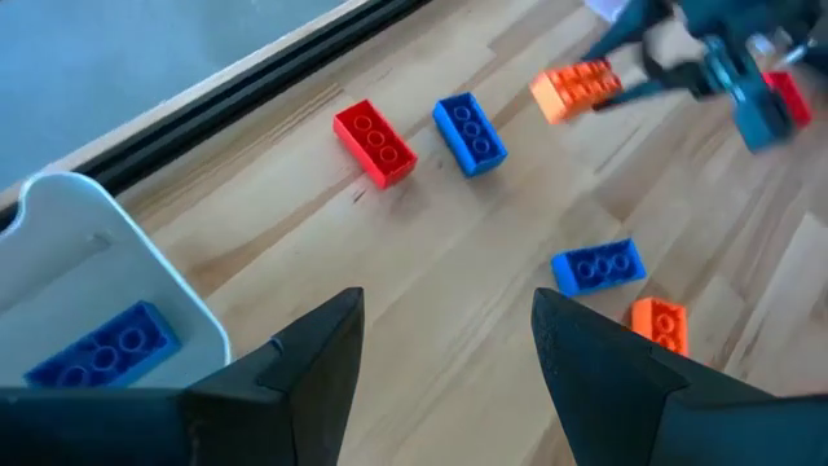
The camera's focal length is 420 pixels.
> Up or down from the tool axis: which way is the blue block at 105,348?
down
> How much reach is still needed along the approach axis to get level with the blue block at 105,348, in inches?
roughly 3.9 in
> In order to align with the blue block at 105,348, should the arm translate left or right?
left
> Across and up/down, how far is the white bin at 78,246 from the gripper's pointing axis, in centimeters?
21.7 cm left; 3.6 cm down
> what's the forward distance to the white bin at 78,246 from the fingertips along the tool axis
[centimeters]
roughly 13.8 cm
